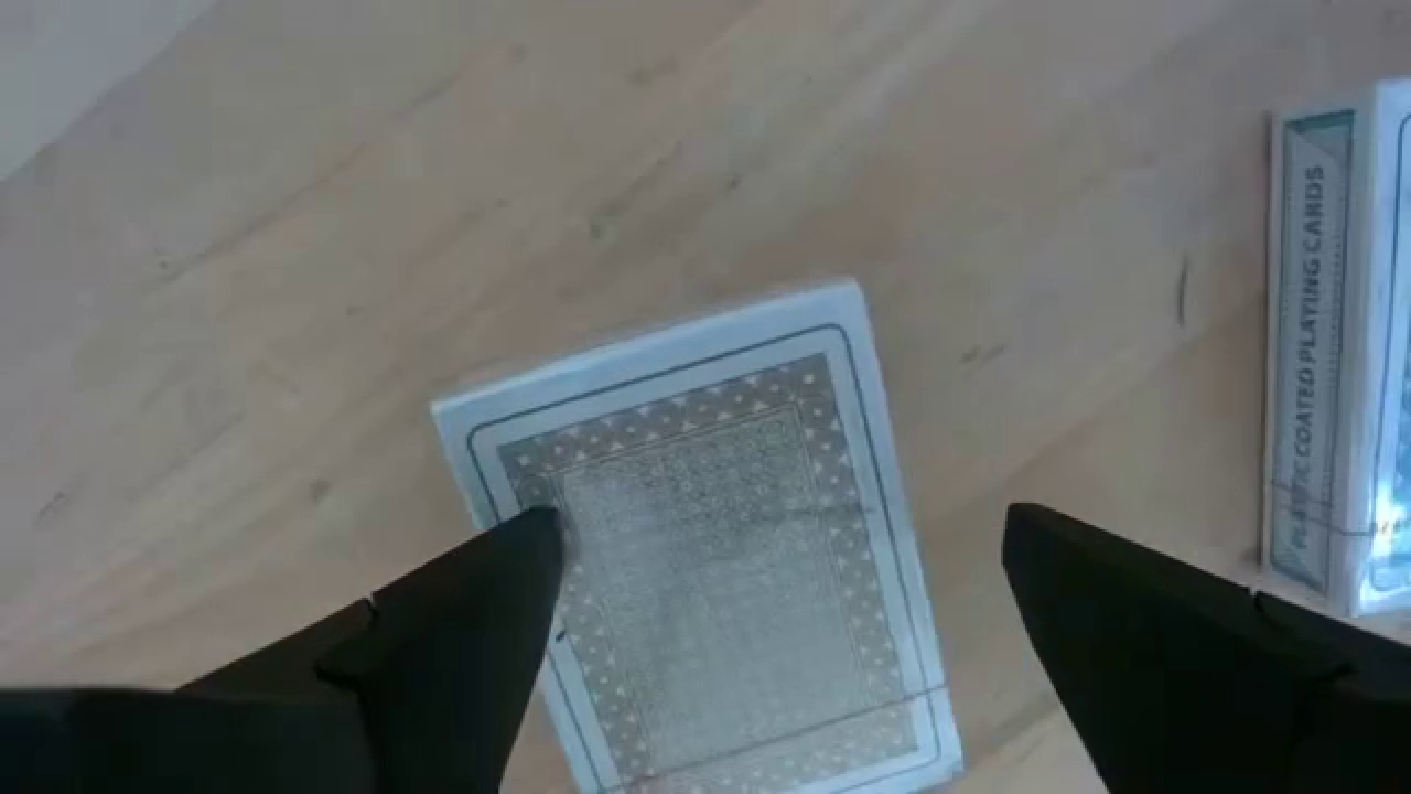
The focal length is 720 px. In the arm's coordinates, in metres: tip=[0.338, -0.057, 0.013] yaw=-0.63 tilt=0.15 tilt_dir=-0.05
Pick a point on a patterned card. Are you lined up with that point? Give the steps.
Patterned card: at (746, 680)
Going straight down, the gripper lands at: (776, 528)
Offset right in the image ≈ -0.005 m
Offset up in the image ≈ -0.027 m
Image right, in the arm's axes = (cos(yaw), sin(yaw)) = (cos(-0.63), sin(-0.63)) = (0.808, -0.589)
Image up, in the arm's axes = (-sin(yaw), cos(yaw)) = (0.589, 0.808)
Move = offset right · image right + offset up · image up = -0.005 · (0.808, -0.589) + (-0.027) · (0.589, 0.808) = (-0.020, -0.019) m
Goal = tip + move = (0.338, -0.057) + (-0.020, -0.019) = (0.318, -0.076) m
Length of the move = √((-0.020)² + (-0.019)²) = 0.028 m
Lined up (within 0.02 m)? 0.028 ≥ 0.02, so no
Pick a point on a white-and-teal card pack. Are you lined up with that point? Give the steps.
White-and-teal card pack: at (1339, 197)
Going straight down, the gripper lands at: (776, 528)
Offset right in the image ≈ 0.086 m
Offset up in the image ≈ 0.049 m
Image right, in the arm's axes = (cos(yaw), sin(yaw)) = (cos(-0.63), sin(-0.63)) = (0.808, -0.589)
Image up, in the arm's axes = (-sin(yaw), cos(yaw)) = (0.589, 0.808)
Move = offset right · image right + offset up · image up = 0.086 · (0.808, -0.589) + 0.049 · (0.589, 0.808) = (0.098, -0.011) m
Goal = tip + move = (0.338, -0.057) + (0.098, -0.011) = (0.436, -0.068) m
Length of the move = √(0.098² + (-0.011)²) = 0.099 m
Lined up (within 0.02 m)? 0.099 ≥ 0.02, so no
